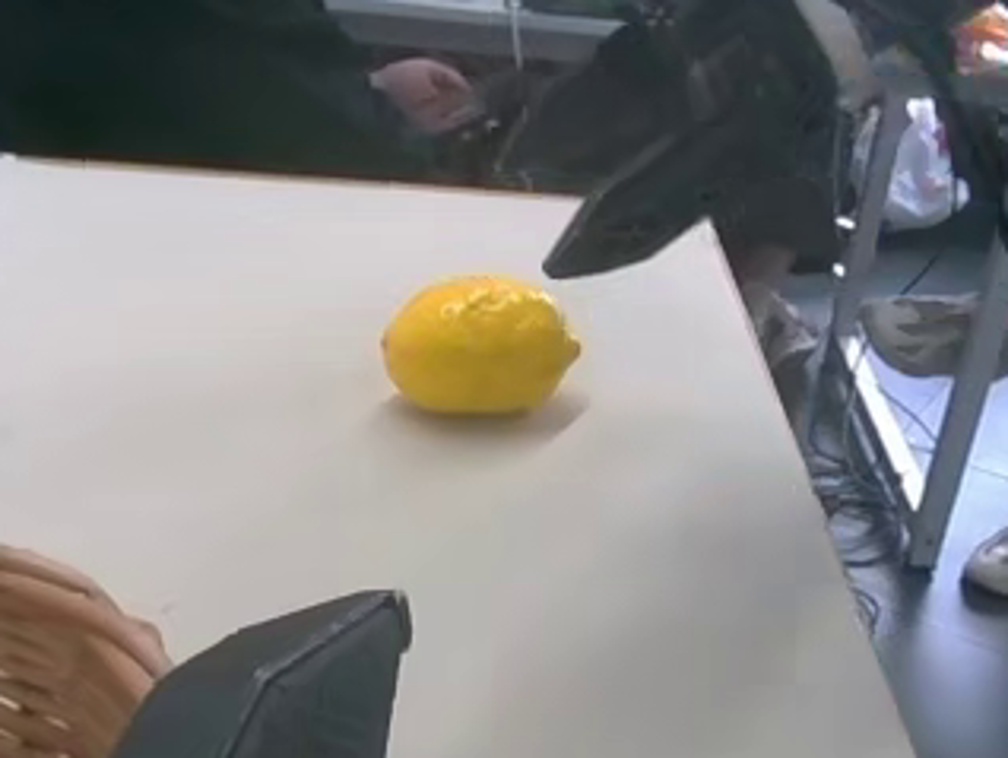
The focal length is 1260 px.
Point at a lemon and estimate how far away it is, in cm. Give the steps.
Location: (477, 347)
Edge pixels: (381, 345), (578, 345)
Apparent span = 578 - 381 = 197 px
Physical span ≈ 7.4 cm
Depth = focal length * physical span / apparent span = 1260 * 7.4 / 197 = 47.3 cm
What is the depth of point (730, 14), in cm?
33.5
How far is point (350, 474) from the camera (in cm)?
44.2
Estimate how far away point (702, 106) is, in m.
0.35
